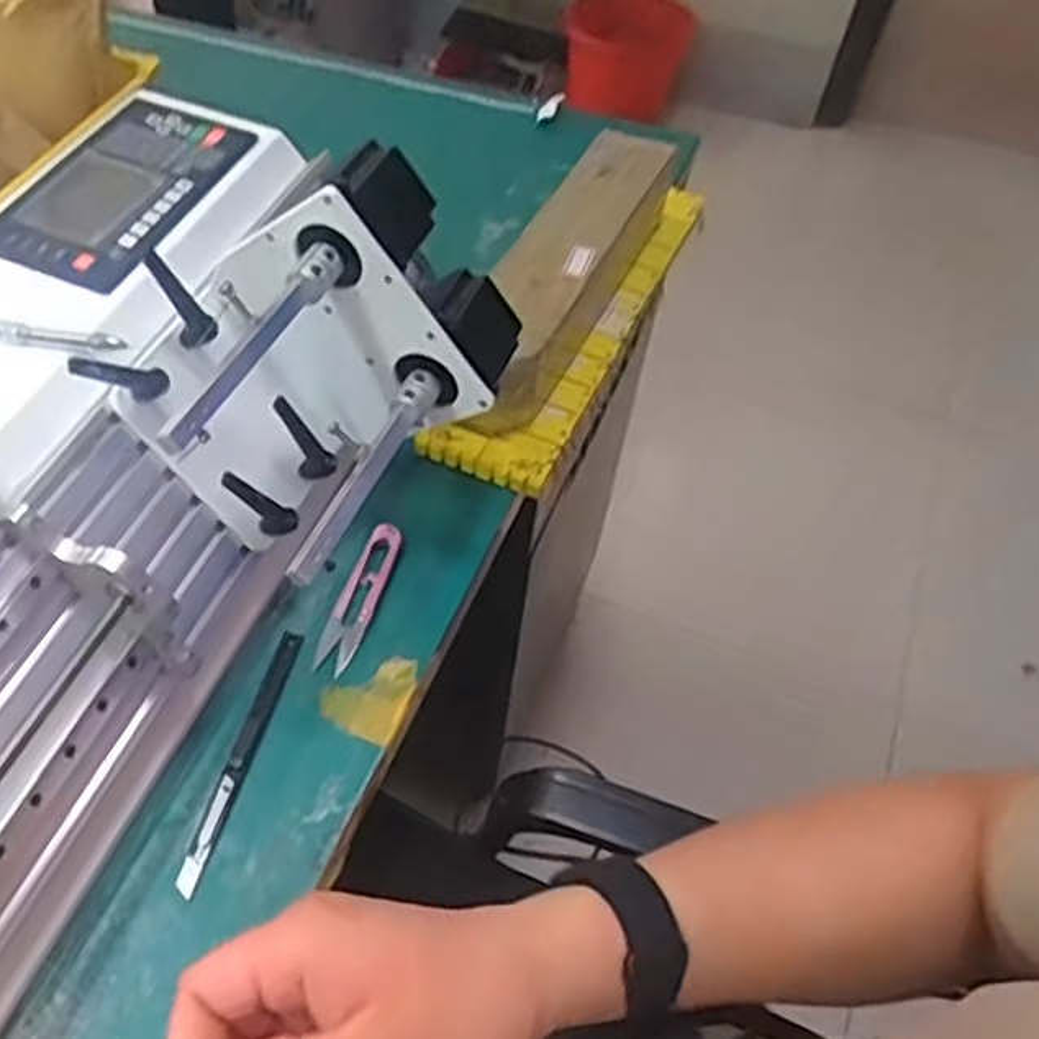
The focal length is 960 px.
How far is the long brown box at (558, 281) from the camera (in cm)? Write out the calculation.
Opposite edges: (653, 138), (466, 425)
True span across the view ≈ 24.1 cm
Span in pixels = √((653 − 466)² + (425 − 138)²) = 343 px
Depth = focal length × true span ÷ span in pixels = 960 × 24.1 ÷ 343 = 67.5 cm
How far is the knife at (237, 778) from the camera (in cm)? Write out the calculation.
Opposite edges: (296, 633), (181, 895)
True span across the view ≈ 15.0 cm
Span in pixels = √((296 − 181)² + (895 − 633)²) = 286 px
Depth = focal length × true span ÷ span in pixels = 960 × 15.0 ÷ 286 = 50.3 cm
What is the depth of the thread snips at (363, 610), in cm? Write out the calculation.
Opposite edges: (392, 523), (318, 668)
True span across the view ≈ 9.4 cm
Span in pixels = √((392 − 318)² + (668 − 523)²) = 163 px
Depth = focal length × true span ÷ span in pixels = 960 × 9.4 ÷ 163 = 55.4 cm
